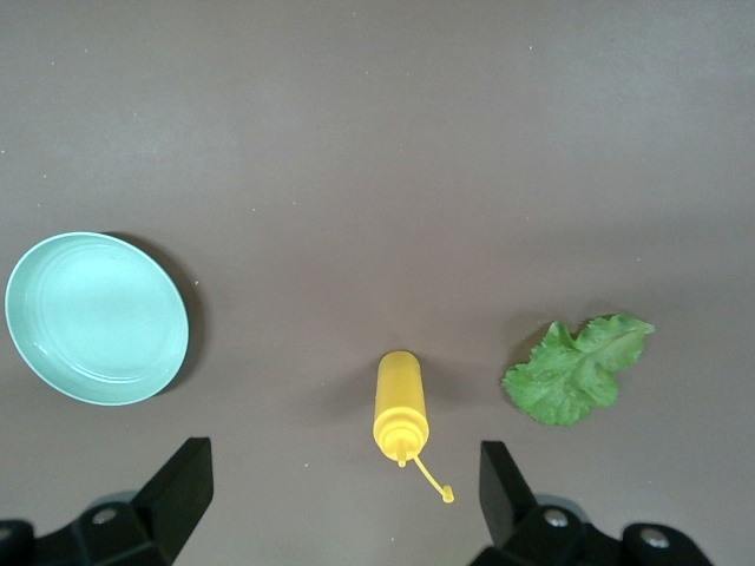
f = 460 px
| forward distance from fingertips along the approach axis to the yellow bottle (cm) | 20.2 |
| axial distance tip to the leaf (cm) | 33.3 |
| side offset from the jaws to the leaf (cm; positive means right) | +21.9 |
| fingertip-to-yellow bottle lateral offset (cm; count right as positive) | +3.1 |
